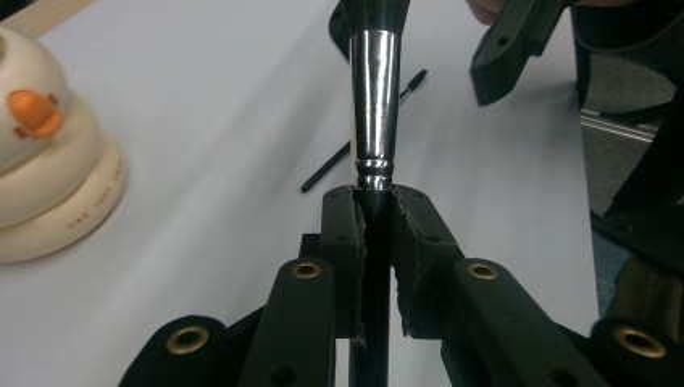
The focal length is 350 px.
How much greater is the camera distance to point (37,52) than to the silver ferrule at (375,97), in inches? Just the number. 3.5
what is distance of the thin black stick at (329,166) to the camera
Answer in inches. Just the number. 10.2
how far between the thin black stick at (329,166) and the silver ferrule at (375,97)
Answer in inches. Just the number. 6.8
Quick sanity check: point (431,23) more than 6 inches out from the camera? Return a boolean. True
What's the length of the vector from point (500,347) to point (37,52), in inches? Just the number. 9.4
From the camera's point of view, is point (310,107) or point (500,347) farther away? point (310,107)
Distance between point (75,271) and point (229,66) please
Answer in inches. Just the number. 8.1
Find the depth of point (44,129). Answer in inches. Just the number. 6.5
